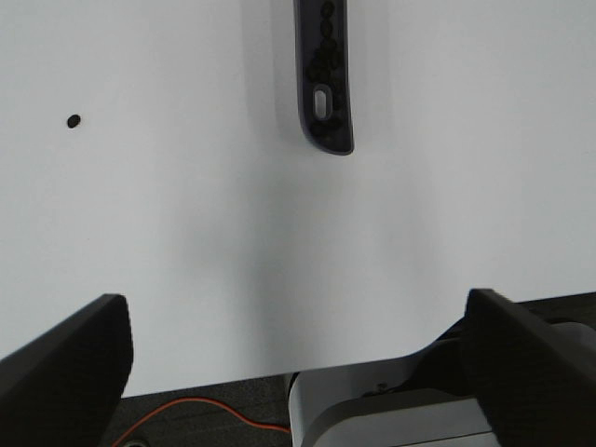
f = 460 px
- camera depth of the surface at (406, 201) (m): 0.28
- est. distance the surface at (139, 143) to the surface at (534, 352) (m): 0.23
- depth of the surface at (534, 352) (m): 0.09
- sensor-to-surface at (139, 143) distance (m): 0.26
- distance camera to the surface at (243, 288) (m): 0.27
